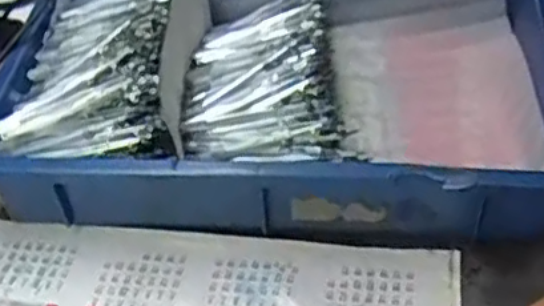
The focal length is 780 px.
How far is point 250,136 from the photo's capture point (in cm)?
56.9

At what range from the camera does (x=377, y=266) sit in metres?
0.55

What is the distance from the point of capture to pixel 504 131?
0.62m

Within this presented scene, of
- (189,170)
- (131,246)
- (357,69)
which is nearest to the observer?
(189,170)

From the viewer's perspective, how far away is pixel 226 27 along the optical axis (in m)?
0.72

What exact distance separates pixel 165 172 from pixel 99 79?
12.0cm

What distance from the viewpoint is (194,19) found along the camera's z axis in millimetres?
716

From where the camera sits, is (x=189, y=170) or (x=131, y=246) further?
(x=131, y=246)

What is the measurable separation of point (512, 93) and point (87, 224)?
0.35m

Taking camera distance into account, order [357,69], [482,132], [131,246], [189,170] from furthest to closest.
[357,69], [482,132], [131,246], [189,170]

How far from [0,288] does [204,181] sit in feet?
0.56

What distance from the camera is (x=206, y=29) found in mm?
742

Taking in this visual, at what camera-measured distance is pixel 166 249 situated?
0.57m

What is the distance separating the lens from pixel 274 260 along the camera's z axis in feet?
1.83

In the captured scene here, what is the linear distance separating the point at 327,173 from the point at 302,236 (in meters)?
0.07

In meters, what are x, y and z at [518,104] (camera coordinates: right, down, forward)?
(0.197, -0.039, 0.632)

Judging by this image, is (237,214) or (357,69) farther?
(357,69)

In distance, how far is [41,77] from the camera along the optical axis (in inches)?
25.31

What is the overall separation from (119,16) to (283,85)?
17.2cm

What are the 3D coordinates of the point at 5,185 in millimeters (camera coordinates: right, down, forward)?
(-193, 24, 561)

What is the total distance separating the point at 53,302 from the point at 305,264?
18.0cm

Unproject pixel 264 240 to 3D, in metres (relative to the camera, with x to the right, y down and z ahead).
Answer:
(-0.006, 0.063, 0.564)

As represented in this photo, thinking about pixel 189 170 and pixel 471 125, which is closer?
pixel 189 170
